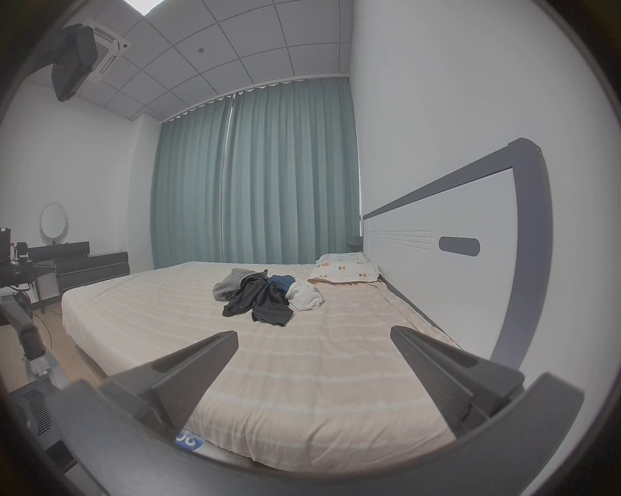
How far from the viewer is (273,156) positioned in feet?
6.135

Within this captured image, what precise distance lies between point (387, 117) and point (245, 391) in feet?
4.115

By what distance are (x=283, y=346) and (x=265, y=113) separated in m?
2.569

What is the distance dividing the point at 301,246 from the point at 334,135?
141.1cm

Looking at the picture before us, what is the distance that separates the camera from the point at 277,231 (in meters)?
1.948

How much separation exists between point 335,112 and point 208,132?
1.836 metres

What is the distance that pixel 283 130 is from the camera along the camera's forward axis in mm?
1830

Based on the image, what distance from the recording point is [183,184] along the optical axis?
2040 millimetres

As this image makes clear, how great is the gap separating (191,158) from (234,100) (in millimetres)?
1073

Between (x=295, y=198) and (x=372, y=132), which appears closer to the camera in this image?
(x=372, y=132)

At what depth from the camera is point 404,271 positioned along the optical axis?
0.652 meters

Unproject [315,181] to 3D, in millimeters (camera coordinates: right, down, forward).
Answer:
(69, -776, 1863)

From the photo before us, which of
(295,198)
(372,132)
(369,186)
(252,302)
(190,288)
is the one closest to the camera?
(252,302)

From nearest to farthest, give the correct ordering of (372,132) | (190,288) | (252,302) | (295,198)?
(252,302), (190,288), (372,132), (295,198)

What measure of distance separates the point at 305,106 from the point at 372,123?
4.201 feet

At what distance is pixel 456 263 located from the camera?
1.096 ft

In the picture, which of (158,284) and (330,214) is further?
(330,214)

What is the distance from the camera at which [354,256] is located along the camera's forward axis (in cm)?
133.4

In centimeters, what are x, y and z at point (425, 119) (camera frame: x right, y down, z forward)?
(39.0, -43.4, 40.4)

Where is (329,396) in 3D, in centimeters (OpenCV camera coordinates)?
(3.8, 27.7, 25.0)

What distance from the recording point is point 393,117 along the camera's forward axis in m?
0.660

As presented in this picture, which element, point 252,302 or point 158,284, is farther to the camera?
point 158,284

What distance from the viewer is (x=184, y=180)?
2.033 metres
